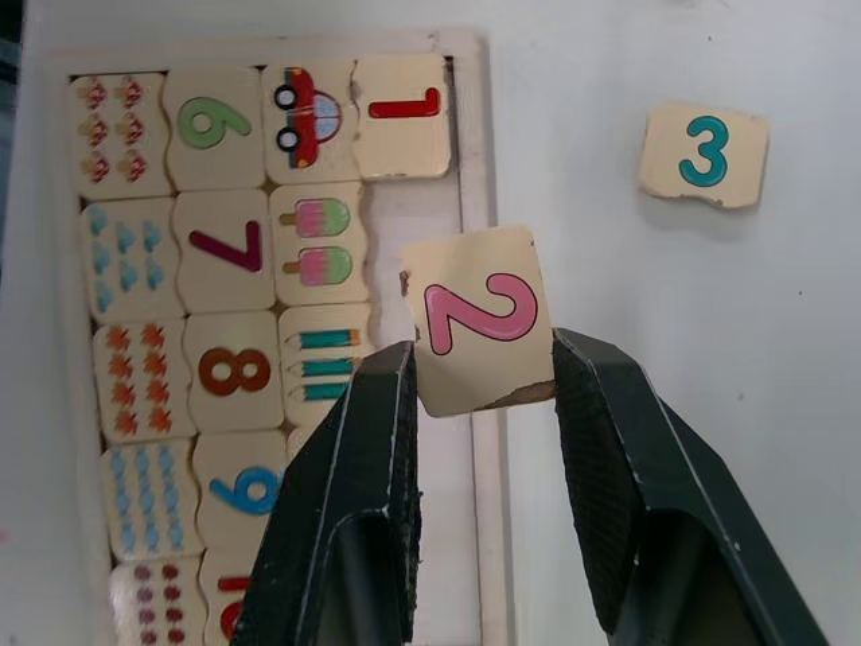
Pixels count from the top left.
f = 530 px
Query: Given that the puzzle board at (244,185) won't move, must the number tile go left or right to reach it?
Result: left
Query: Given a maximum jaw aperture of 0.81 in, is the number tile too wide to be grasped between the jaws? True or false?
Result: true
